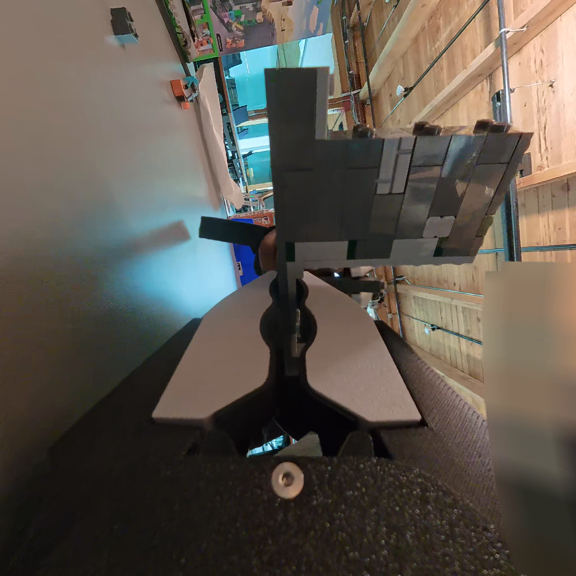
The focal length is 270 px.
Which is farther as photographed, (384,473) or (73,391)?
(73,391)

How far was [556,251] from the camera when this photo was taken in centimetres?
244.7

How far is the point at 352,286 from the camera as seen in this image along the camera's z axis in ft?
0.548

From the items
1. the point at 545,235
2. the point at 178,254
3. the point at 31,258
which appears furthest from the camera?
the point at 545,235

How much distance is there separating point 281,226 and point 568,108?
3.415 m

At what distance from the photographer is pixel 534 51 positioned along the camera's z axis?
2.372m

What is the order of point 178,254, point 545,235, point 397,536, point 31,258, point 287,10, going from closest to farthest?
point 397,536
point 31,258
point 178,254
point 287,10
point 545,235

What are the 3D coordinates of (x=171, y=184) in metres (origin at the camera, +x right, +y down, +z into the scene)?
(-0.102, -0.090, 0.241)

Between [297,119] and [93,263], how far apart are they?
92 mm

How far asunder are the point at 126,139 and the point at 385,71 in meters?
5.777

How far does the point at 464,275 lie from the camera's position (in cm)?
365.2

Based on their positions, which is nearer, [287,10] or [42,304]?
[42,304]

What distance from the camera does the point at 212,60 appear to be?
295.3cm

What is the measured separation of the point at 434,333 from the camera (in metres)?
4.592

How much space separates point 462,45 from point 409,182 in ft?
14.644

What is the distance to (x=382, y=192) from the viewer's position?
9.4cm

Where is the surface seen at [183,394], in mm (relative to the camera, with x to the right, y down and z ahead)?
(-26, 27, 68)

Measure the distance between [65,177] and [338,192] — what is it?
0.328ft

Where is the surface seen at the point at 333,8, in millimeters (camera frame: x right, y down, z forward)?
(826, -4991, 4941)

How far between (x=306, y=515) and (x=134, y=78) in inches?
10.74

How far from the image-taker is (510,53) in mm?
2538

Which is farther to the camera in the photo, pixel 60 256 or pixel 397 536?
pixel 60 256

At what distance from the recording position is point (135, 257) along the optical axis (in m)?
0.144
